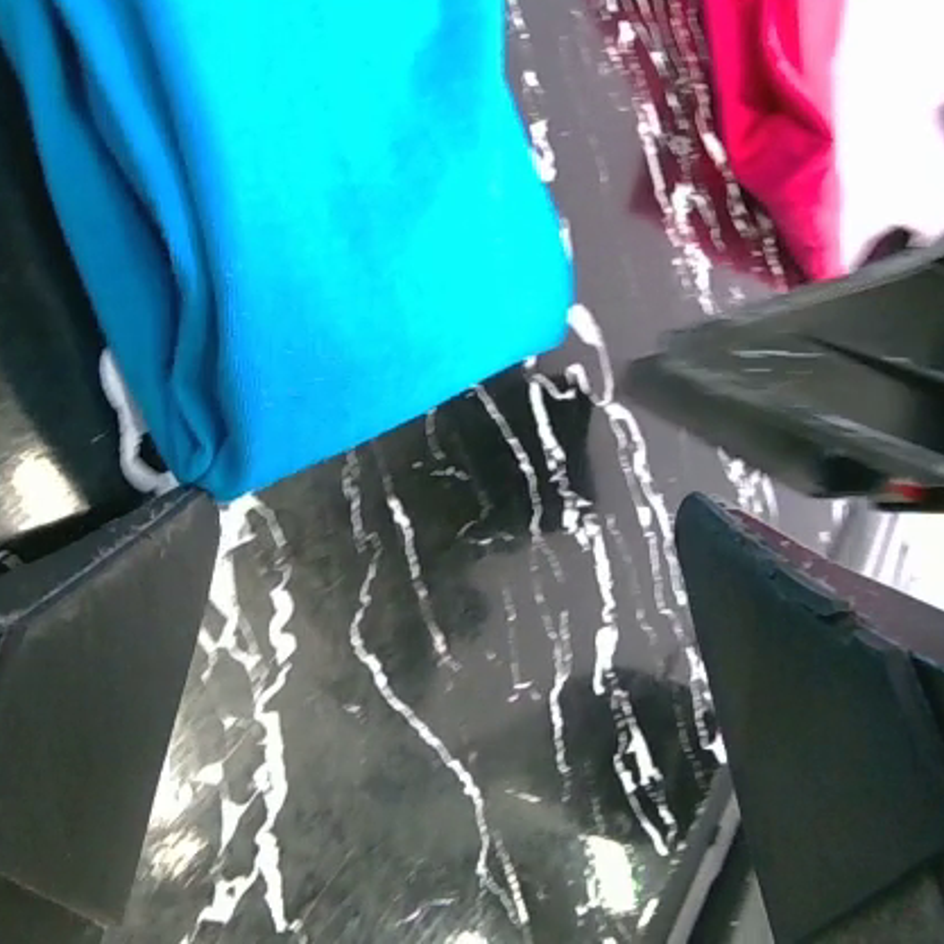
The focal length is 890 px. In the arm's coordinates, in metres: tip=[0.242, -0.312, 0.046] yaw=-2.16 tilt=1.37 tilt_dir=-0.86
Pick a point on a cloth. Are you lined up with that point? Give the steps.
Cloth: at (306, 213)
Spot straight below the gripper: (276, 551)
Error right in the picture ≈ -0.029 m (measured in the arm's xy plane; from this camera angle, the point appears right of the landing spot)
Error up in the picture ≈ 0.049 m
Picture right, in the arm's axes = (cos(yaw), sin(yaw)) = (cos(-2.16), sin(-2.16)) = (-0.556, -0.831)
Picture up, in the arm's axes = (-sin(yaw), cos(yaw)) = (0.831, -0.556)
Move = error right × picture right + error up × picture up = -0.029 × (-0.556, -0.831) + 0.049 × (0.831, -0.556) = (0.057, -0.003) m
Goal = tip + move = (0.242, -0.312) + (0.057, -0.003) = (0.299, -0.315) m
Length of the move = √(0.057² + (-0.003)²) = 0.057 m
Lined up (within 0.02 m)? 0.057 ≥ 0.02, so no
